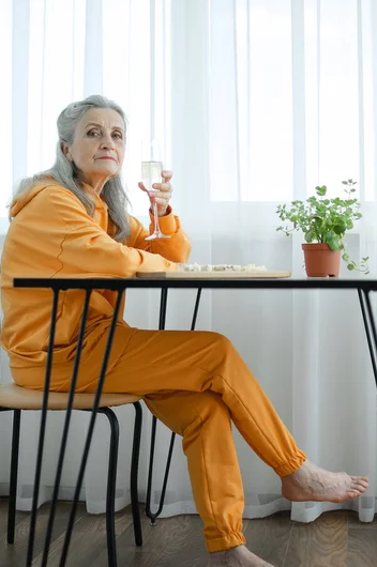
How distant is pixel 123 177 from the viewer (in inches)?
103

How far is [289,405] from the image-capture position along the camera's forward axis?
261 cm

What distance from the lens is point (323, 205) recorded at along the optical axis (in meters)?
2.13

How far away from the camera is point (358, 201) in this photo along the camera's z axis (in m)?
2.55

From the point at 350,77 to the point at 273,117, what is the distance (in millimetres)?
264

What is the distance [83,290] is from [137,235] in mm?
435

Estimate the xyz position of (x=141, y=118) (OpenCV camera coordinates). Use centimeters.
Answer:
(-15, -53, 264)

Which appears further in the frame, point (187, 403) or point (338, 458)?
point (338, 458)

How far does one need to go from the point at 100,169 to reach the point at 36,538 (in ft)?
3.48

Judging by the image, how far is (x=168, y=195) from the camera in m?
2.16

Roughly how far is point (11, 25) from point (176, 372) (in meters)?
1.40

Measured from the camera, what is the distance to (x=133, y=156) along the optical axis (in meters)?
2.66

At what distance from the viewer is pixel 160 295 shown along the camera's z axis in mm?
2638

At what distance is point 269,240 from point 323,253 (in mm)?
525

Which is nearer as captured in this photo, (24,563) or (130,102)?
(24,563)

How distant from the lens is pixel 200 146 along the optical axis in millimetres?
2609

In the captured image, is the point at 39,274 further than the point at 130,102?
No

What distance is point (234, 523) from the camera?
1.94 metres

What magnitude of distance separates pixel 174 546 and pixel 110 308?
0.69 metres

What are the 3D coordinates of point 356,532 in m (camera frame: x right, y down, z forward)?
(0.49, 0.72, 2.40)

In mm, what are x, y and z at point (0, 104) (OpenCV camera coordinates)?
(-624, -596, 2731)
